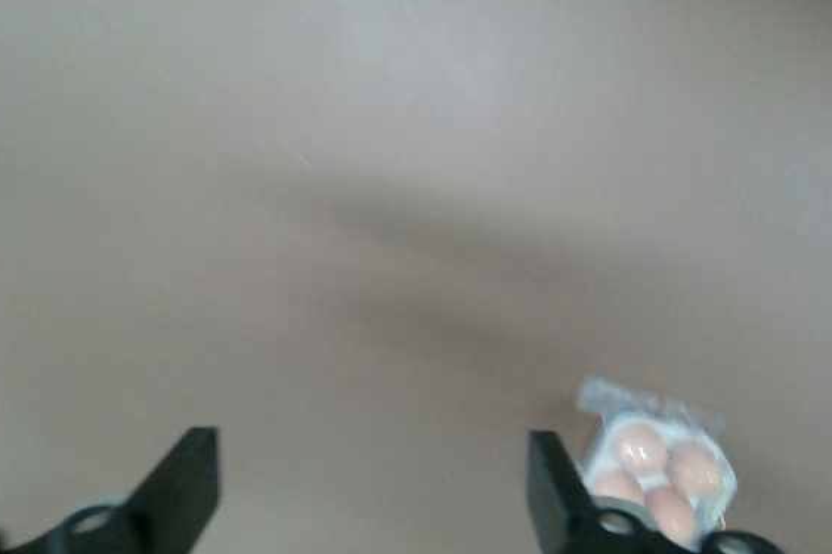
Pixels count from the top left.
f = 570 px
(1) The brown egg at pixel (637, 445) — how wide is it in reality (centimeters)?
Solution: Just about 4.1 cm.
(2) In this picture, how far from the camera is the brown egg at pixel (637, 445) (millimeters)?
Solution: About 483 mm.
